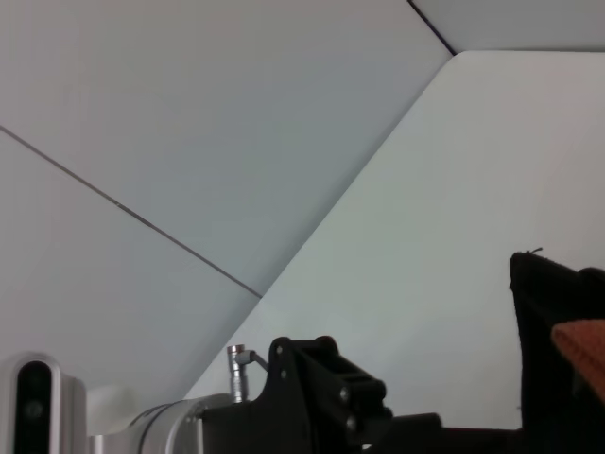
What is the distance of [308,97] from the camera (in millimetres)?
695

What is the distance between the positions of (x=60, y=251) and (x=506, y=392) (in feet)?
1.555

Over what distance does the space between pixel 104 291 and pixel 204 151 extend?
19.7 centimetres

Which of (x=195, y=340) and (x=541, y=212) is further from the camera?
(x=195, y=340)

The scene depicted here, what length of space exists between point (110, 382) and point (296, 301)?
0.811 feet

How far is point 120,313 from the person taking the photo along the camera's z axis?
0.676 m

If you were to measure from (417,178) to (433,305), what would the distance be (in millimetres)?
179

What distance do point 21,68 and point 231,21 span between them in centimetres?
21.9

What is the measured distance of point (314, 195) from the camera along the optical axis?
73.6cm

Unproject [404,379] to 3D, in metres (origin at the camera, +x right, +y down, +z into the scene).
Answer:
(0.081, 0.128, 0.486)

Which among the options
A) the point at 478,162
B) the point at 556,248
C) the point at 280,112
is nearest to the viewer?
the point at 556,248

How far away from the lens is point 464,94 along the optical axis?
2.179 feet

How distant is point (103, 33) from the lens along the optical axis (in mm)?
583

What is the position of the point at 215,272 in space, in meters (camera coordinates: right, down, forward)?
(-0.117, 0.055, 0.711)

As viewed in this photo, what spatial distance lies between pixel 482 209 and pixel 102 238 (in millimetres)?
407

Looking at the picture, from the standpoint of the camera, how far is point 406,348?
0.504 m

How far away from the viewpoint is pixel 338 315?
601 millimetres

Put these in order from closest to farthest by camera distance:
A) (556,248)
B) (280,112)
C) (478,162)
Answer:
(556,248) < (478,162) < (280,112)

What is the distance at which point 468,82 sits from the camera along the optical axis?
671 millimetres

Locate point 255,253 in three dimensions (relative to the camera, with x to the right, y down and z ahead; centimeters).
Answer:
(-6.8, 3.2, 72.6)

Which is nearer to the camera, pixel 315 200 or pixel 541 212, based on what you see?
pixel 541 212

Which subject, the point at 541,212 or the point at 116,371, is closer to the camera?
the point at 541,212

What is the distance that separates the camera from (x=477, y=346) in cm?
44.4
